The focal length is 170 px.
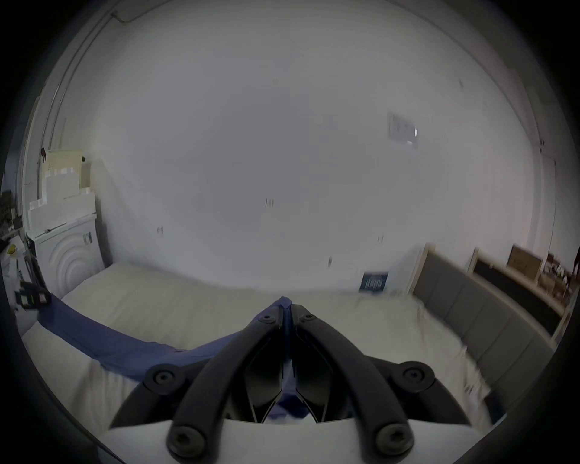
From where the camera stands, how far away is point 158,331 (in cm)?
45.7

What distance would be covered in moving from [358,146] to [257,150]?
0.49m

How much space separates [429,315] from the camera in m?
0.61

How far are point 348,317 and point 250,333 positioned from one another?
76.9 cm

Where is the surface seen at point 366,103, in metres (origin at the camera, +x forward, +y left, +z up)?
(0.676, -0.399, 0.673)

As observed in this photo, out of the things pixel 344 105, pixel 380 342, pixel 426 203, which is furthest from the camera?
pixel 426 203

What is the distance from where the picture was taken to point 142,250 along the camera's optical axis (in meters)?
0.85

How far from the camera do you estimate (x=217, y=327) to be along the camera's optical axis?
0.57 metres

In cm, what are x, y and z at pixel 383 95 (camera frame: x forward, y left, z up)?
(65.7, -51.4, 75.3)

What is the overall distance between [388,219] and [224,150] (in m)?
0.92

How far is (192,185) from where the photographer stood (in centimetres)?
76.9

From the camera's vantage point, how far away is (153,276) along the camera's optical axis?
0.78 m

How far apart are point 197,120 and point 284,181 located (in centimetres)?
57.4

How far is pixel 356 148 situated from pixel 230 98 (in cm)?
68.6

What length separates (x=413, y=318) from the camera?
636mm

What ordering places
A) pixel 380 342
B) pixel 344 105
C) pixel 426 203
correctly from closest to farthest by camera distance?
pixel 380 342 < pixel 344 105 < pixel 426 203

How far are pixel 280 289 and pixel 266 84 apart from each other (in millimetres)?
1095

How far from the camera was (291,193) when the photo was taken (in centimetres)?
79.7

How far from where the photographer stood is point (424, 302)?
721 mm

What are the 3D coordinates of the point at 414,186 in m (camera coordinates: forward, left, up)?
(0.793, -0.709, 0.260)

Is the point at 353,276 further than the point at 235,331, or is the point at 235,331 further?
the point at 353,276

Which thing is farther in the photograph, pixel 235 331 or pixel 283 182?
pixel 283 182

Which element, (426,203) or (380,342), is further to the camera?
(426,203)
